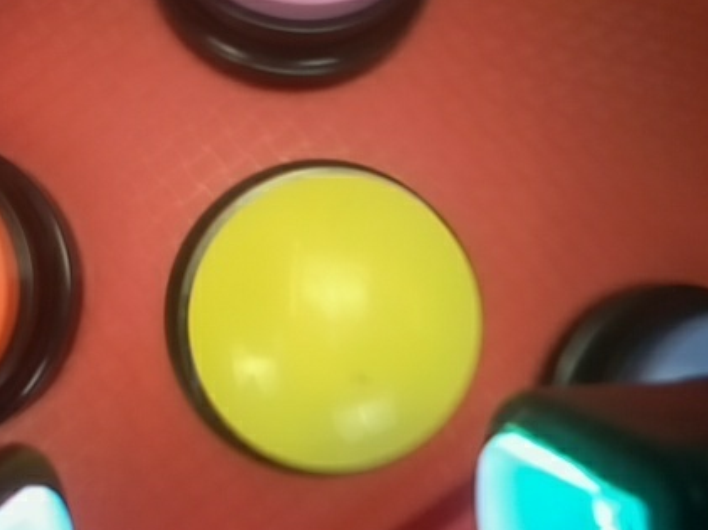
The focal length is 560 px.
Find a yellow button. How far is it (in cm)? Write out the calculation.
Pixel: (332, 313)
Opposite edges: (167, 318), (481, 318)
Size in pixels = 481 - 167 = 314 px
Physical size: about 7.9 cm
Depth = focal length * physical size / size in pixels = 560 * 7.9 / 314 = 14.1 cm
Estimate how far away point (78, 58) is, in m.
0.165
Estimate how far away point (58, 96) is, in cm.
16.4
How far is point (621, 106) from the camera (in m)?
0.177
